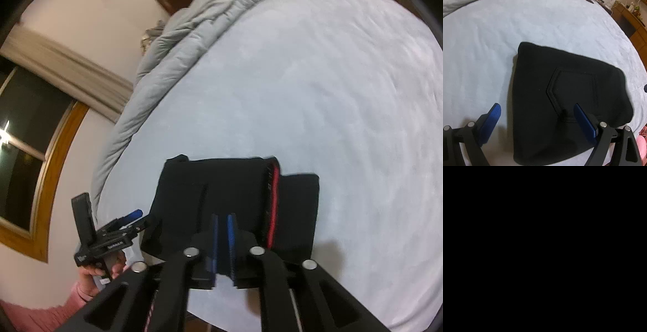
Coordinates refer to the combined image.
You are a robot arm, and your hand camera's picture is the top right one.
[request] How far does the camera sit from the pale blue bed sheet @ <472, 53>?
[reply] 19.0 cm
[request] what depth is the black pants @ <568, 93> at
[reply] 13.8 cm
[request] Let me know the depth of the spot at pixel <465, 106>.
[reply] 14.1 cm
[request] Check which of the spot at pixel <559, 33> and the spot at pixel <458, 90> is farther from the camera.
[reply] the spot at pixel <559, 33>
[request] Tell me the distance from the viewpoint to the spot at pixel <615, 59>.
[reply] 35.6 cm
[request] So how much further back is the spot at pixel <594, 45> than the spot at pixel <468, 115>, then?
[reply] 20.9 cm
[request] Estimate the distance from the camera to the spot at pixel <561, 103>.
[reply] 13.0 cm
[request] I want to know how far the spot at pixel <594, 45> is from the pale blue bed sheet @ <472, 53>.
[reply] 42.0 cm
